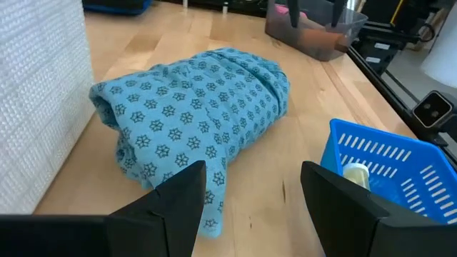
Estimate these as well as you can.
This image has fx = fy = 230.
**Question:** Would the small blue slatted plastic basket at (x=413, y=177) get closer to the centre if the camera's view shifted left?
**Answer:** no

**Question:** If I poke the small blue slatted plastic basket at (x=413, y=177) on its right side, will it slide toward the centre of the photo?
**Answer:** yes

